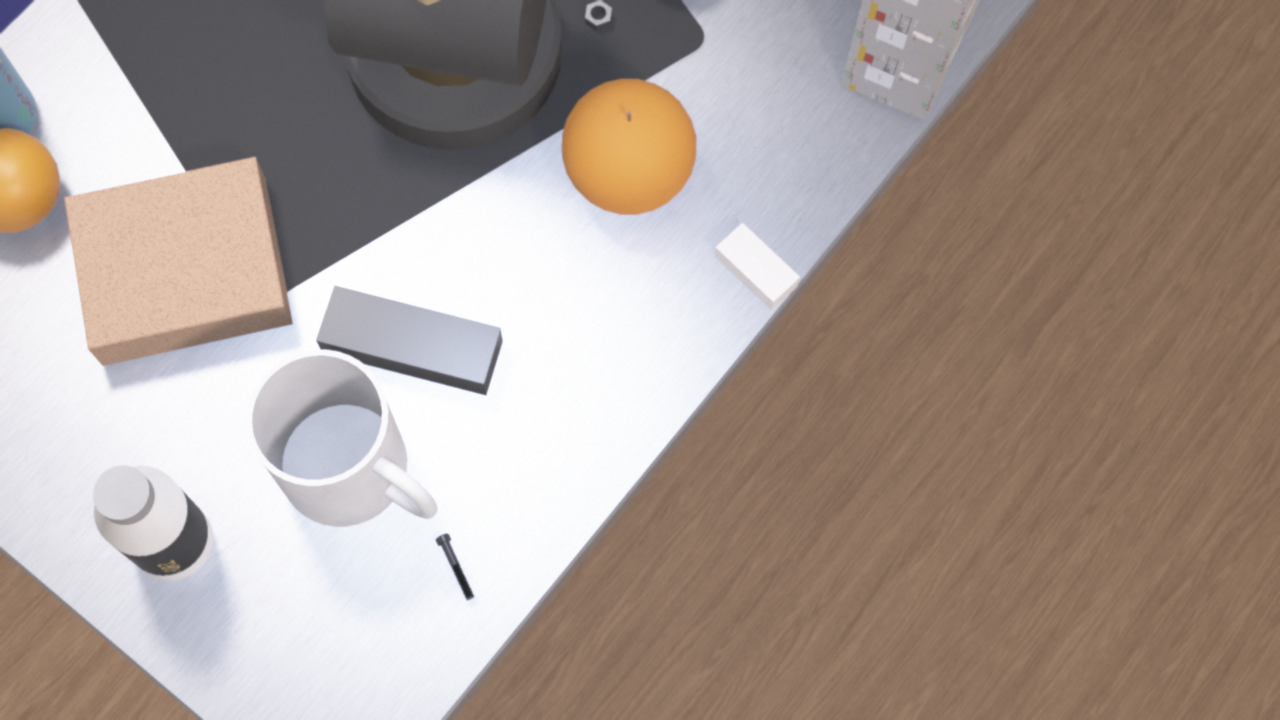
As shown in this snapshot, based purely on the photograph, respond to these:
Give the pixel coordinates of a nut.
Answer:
(598, 8)

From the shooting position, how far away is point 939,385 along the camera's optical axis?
2073 millimetres

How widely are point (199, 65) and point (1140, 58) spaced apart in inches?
53.48

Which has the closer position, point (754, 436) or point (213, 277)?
point (213, 277)

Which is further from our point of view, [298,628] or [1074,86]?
[1074,86]

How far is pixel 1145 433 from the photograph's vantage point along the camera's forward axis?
81.02 inches

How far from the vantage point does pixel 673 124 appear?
1104 mm

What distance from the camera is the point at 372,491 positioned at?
1.052 meters

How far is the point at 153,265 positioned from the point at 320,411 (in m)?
0.134

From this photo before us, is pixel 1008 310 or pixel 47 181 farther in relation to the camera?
pixel 1008 310

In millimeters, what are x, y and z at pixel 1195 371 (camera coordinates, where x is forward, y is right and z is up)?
(2081, 631, -13)

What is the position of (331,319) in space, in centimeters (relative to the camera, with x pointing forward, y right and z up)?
(111.0, -18.7, 2.5)

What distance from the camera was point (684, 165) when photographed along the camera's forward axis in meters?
1.113

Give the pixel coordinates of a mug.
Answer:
[330, 436]

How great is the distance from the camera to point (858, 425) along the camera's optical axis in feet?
6.749

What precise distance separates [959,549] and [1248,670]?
33.2 centimetres

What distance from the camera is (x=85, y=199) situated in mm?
1122

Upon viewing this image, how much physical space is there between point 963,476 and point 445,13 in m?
1.138

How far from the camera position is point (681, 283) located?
1147mm
